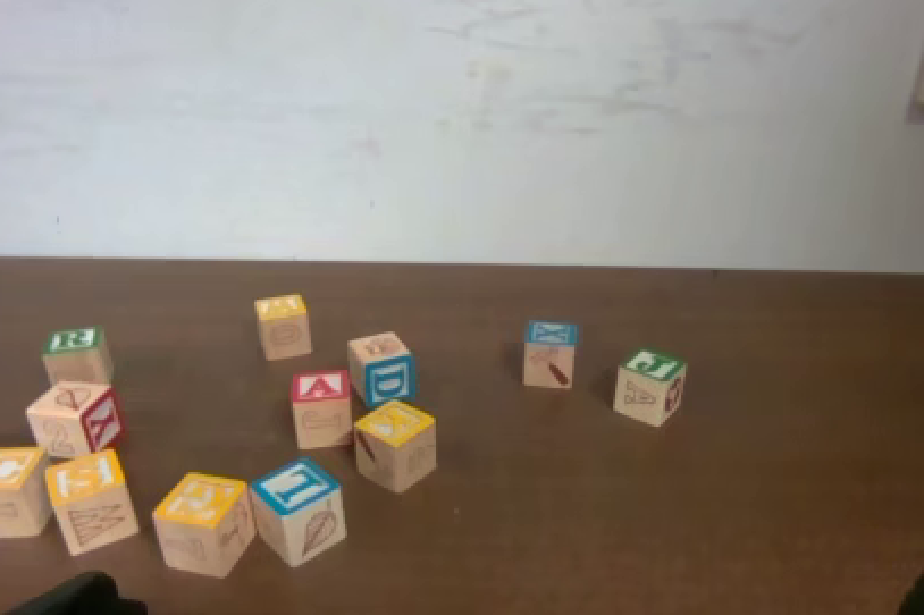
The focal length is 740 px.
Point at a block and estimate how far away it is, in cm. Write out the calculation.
Pixel: (203, 514)
Opposite edges: (155, 513), (255, 535)
Apparent size = √((255 − 155)² + (535 − 513)²) = 102 px
Actual size ≈ 4.4 cm
Distance from the camera = focal length × actual size ÷ apparent size = 740 × 4.4 ÷ 102 = 31.9 cm
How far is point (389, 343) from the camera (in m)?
0.444
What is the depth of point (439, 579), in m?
0.324
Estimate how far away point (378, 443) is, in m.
0.366
